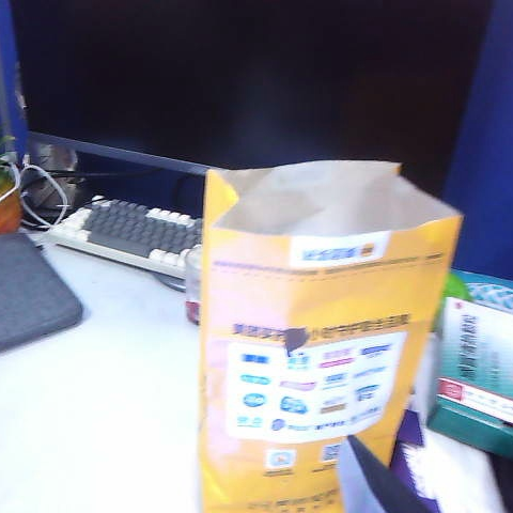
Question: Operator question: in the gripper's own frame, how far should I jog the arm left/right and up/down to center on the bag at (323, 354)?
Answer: 3.3 in to the right; 5.3 in down

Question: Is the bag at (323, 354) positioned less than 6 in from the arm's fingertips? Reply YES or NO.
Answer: NO

